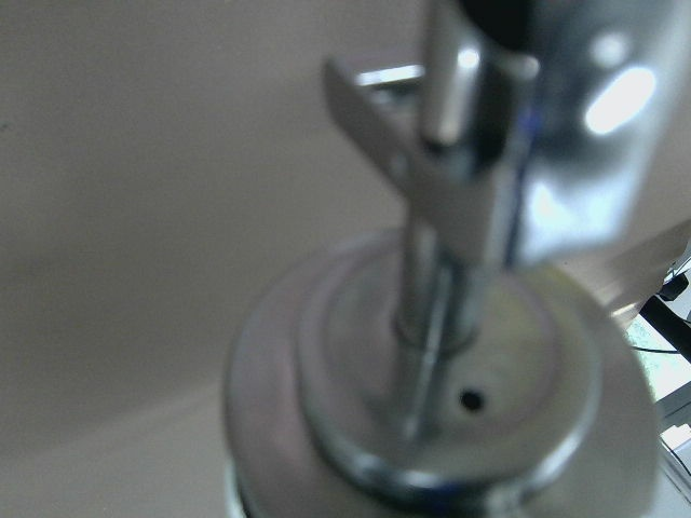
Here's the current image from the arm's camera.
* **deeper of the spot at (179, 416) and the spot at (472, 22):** spot at (179, 416)
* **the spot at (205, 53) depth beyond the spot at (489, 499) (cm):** 10.1
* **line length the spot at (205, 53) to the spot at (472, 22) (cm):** 16.2
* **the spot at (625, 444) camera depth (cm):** 11.3
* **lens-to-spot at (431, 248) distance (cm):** 10.0
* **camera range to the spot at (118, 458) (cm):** 41.2
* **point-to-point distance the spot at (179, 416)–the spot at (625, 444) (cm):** 36.5
